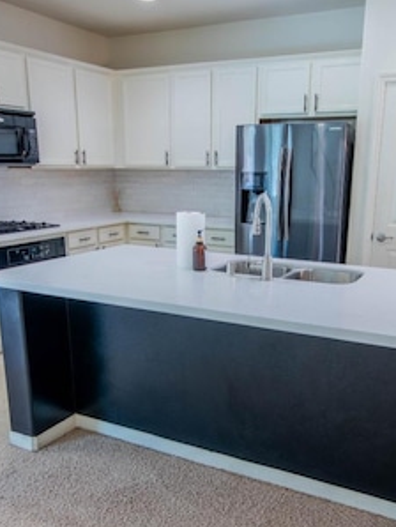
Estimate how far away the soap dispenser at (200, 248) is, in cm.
244.9
